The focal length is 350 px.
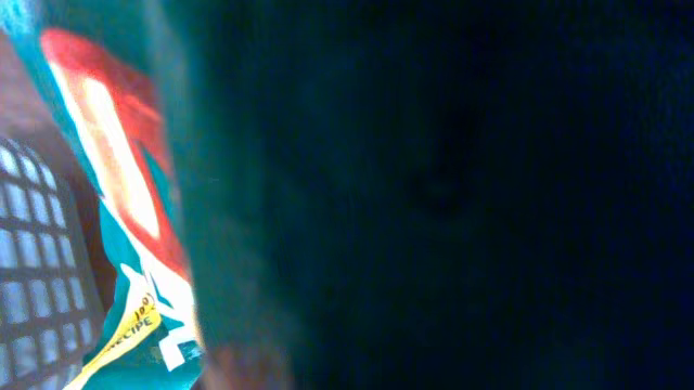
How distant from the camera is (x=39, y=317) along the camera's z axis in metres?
0.237

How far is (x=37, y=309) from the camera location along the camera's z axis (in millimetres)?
238

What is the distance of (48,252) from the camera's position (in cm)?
26.3

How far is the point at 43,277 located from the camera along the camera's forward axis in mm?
251
